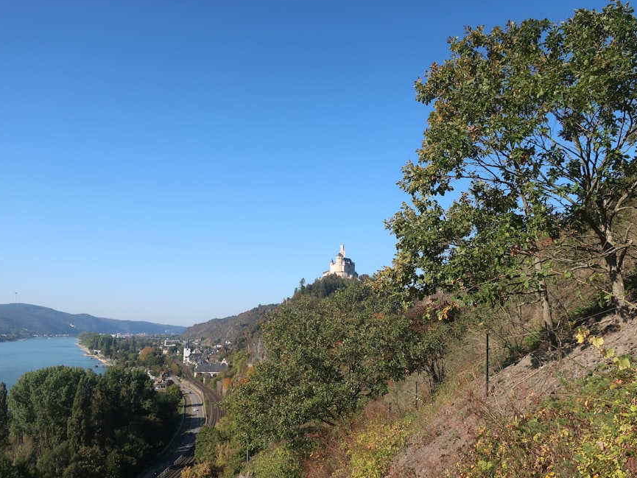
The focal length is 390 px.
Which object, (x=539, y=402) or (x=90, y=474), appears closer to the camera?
(x=539, y=402)

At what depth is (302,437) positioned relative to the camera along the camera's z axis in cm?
1675

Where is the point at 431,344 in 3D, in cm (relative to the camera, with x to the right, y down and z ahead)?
(513, 479, 1762)

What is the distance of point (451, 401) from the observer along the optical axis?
10074mm

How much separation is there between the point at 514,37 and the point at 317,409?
47.5 feet

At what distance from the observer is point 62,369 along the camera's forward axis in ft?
201

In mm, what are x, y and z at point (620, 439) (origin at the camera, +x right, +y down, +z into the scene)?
(3144, 2084, 3997)

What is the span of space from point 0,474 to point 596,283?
148 feet

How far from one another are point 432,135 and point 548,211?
279 centimetres

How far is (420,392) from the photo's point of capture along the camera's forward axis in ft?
52.0

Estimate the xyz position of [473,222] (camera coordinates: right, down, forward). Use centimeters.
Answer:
(342, -35, 851)

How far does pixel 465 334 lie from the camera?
18.6 m

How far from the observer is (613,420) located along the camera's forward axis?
448cm

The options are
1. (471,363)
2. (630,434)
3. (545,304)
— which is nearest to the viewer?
(630,434)

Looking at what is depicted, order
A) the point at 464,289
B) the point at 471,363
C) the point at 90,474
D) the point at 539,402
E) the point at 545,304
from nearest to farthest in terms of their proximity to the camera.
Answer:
1. the point at 539,402
2. the point at 464,289
3. the point at 545,304
4. the point at 471,363
5. the point at 90,474

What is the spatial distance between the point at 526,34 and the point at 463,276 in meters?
5.65

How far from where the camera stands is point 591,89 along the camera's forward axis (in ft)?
22.1

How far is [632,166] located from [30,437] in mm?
66650

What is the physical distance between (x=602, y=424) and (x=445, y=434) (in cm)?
454

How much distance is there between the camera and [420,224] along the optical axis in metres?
8.70

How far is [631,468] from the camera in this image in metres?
4.13

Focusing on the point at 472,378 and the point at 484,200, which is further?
the point at 472,378

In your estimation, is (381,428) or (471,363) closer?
(381,428)
